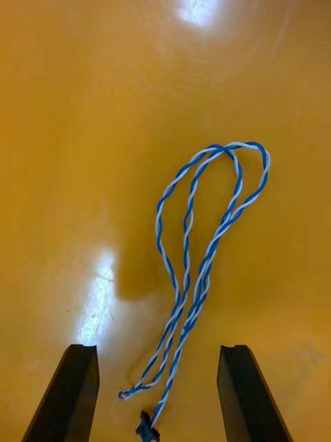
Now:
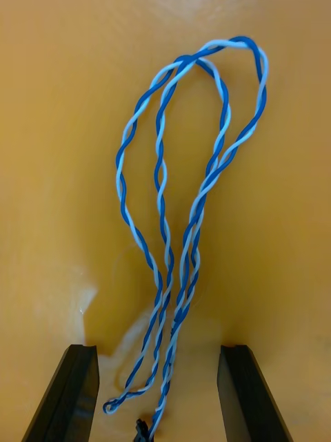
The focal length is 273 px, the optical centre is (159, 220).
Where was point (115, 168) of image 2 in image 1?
[156, 212]
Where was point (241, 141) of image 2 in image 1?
[247, 204]
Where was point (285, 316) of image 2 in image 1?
[267, 331]
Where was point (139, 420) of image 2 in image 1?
[143, 411]
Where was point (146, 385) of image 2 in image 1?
[153, 381]
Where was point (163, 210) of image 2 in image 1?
[187, 246]
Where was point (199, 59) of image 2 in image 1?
[226, 149]
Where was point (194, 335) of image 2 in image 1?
[198, 342]
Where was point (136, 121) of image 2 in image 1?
[176, 183]
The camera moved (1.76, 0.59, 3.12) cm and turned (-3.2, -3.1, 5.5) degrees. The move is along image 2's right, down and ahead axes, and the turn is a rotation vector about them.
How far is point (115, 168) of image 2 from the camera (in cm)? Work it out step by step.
In image 1: (156, 212)
Lens distortion: small
Corrected for the turn = (156, 212) rotated by (3.2, 3.1, -5.5) degrees = (169, 196)
Parallax in x = 169 - 115 = 54 px
Pixels from centre = 169 - 159 = 10 px
Depth = (focal length × move right - pixels from centre × move ahead) / parallax = (273 × 1.76 - 10 × 3.12) / 54 = (480.48 - 31.2) / 54 = 449.28 / 54 = 8.3 cm
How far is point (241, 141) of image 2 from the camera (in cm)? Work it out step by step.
In image 1: (247, 204)
Lens distortion: small
Corrected for the turn = (247, 204) rotated by (3.2, 3.1, -5.5) degrees = (261, 179)
Parallax in y = 179 - 141 = 38 px
Pixels from centre = 179 - 220 = -41 px
Depth = (focal length × move down - pixels from centre × move ahead) / parallax = (273 × 0.59 - (-41) × 3.12) / 38 = (161.07 - (-127.92)) / 38 = 288.99 / 38 = 7.6 cm
